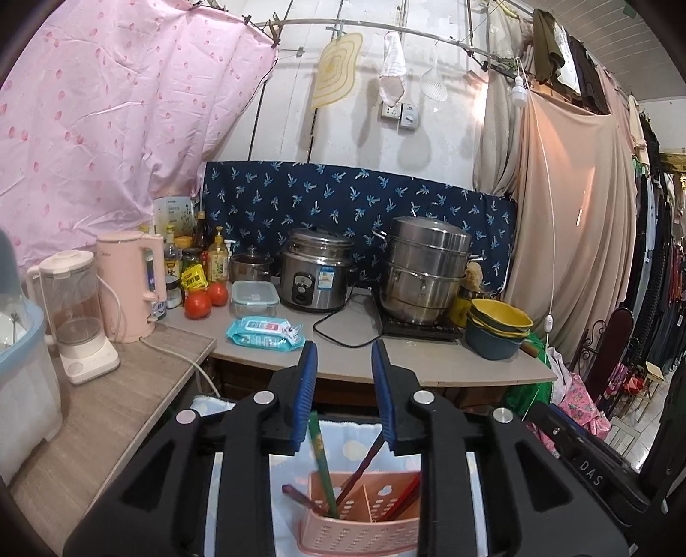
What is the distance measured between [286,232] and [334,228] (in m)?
0.207

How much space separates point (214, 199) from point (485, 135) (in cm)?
132.5

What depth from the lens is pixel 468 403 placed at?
76.8 centimetres

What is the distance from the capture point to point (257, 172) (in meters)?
1.022

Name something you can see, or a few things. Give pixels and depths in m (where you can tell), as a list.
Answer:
- counter [429,364]: 0.678 m
- pink kettle [129,283]: 0.438 m
- green chopstick [320,463]: 0.200 m
- rice cooker [317,274]: 0.837 m
- pink perforated utensil holder [365,531]

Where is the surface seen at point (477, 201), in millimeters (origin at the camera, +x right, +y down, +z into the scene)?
(609, -348, 1053)

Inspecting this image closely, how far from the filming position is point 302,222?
3.568 ft

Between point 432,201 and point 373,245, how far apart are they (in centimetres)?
32.5

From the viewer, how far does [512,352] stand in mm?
723

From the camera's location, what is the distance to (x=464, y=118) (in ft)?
3.470

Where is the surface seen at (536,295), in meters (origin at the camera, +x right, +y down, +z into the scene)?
(0.893, 0.082, 0.986)

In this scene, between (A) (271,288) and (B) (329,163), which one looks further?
(B) (329,163)

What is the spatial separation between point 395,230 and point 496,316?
1.608ft

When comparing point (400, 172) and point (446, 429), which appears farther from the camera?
point (400, 172)

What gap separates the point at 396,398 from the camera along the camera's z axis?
8.1 centimetres

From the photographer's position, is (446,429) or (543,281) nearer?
(446,429)

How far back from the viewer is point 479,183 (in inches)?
44.06

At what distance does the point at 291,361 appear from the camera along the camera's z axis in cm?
60.4
